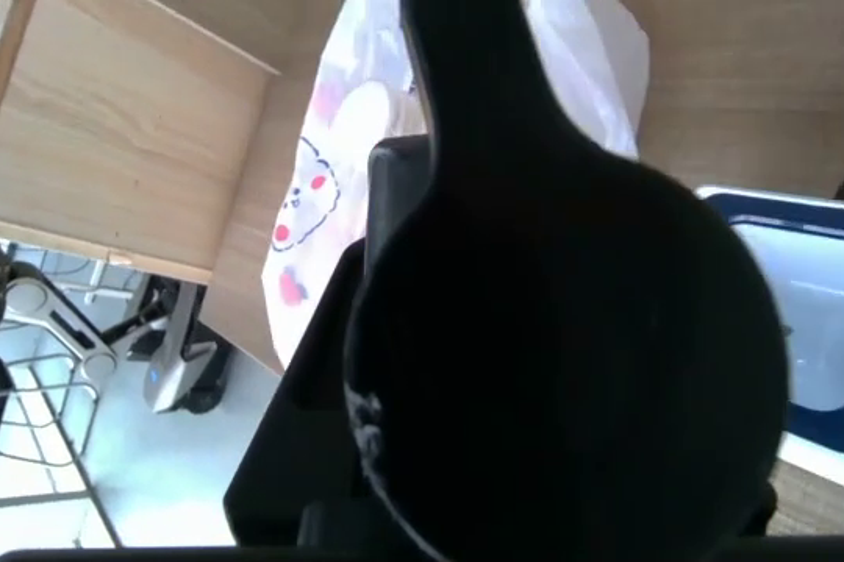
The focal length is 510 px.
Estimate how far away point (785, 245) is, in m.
0.20
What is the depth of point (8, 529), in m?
2.18
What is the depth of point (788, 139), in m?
0.26
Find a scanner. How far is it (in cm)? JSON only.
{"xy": [819, 337], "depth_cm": 18.9}
